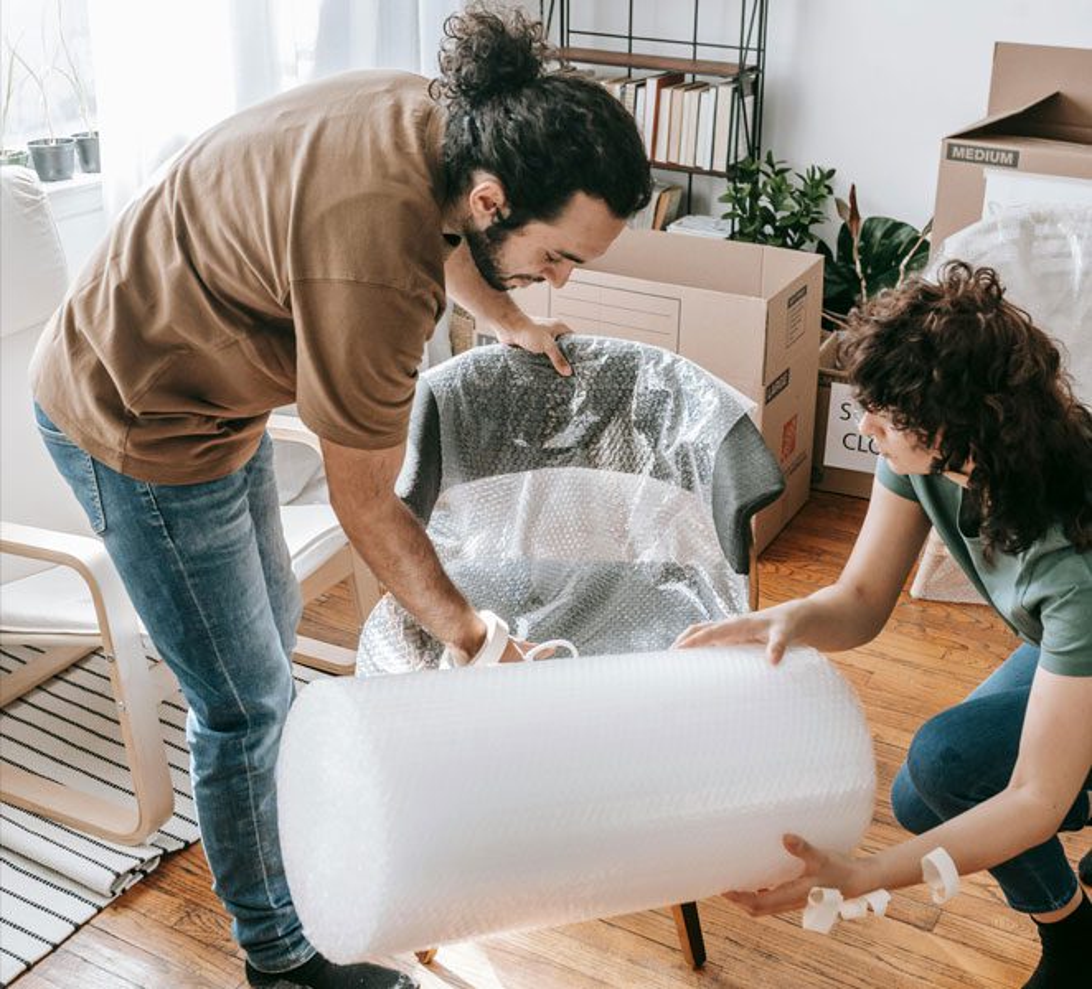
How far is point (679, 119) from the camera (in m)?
3.212
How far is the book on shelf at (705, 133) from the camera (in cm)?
318.0
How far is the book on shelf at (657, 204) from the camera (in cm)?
335.5
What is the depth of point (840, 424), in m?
2.830
